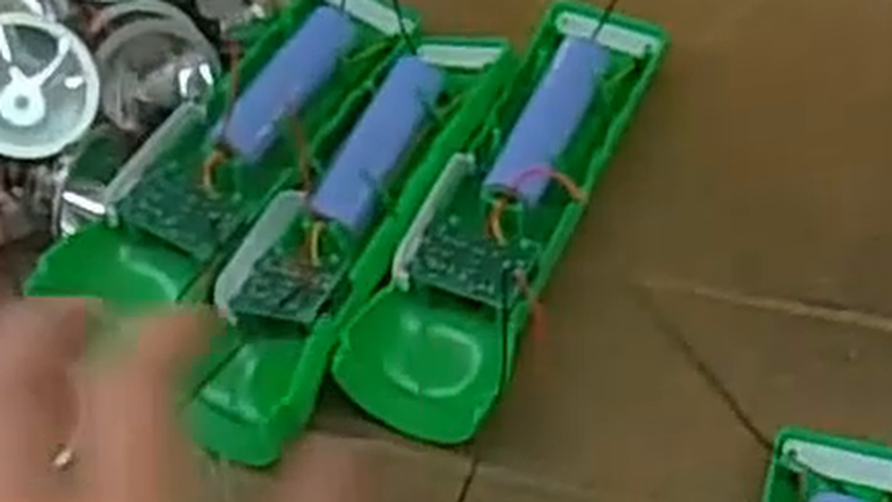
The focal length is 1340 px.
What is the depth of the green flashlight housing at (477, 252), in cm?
43.1
